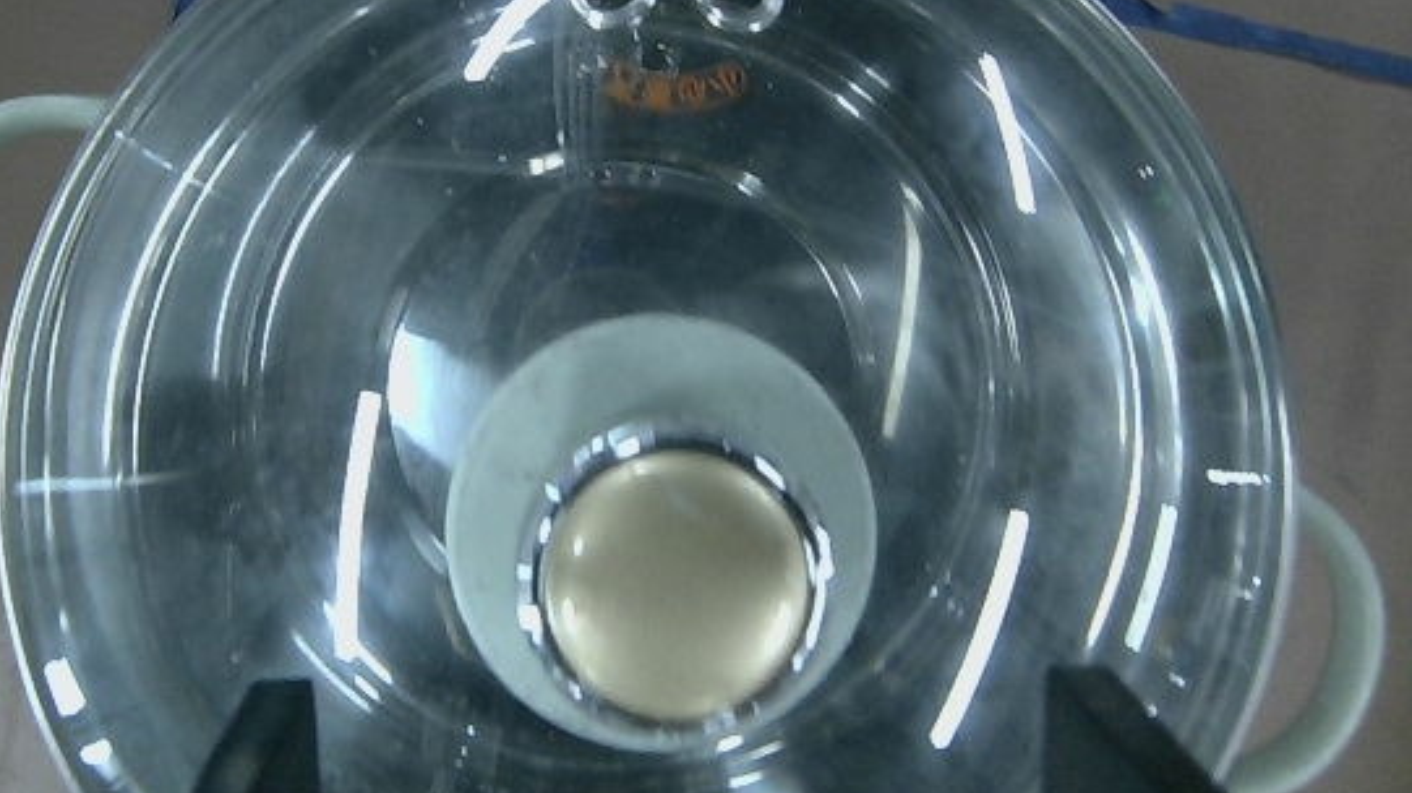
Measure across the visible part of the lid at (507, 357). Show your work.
Actual size ≈ 23.3 cm
Opposite edges: (5, 361), (1273, 352)
Size in the image = √((1273 - 5)² + (361 - 352)²) = 1268 px
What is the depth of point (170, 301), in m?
0.237
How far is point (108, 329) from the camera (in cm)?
22.7
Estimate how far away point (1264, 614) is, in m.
0.230
